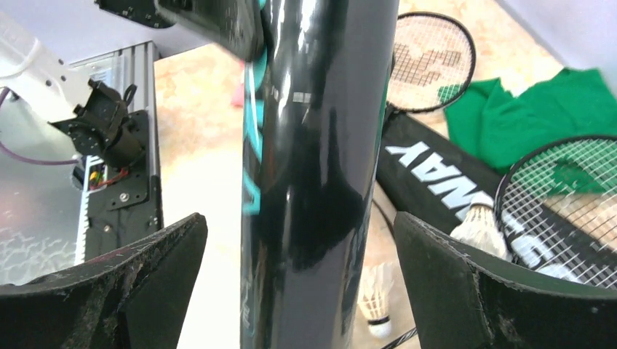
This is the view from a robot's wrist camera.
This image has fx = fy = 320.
If the two vertical halves of the frame changed places, would the racket at (556, 199) be found to the right of the centre line? no
If the photo is trimmed a little at a time from the bottom, which of the racket at (556, 199) or the white feather shuttlecock at (375, 279) gets cut off first? the white feather shuttlecock
Measuring in pixels up from the bottom edge of the photo, is the white feather shuttlecock at (375, 279) at a greater height than the racket at (556, 199)? no
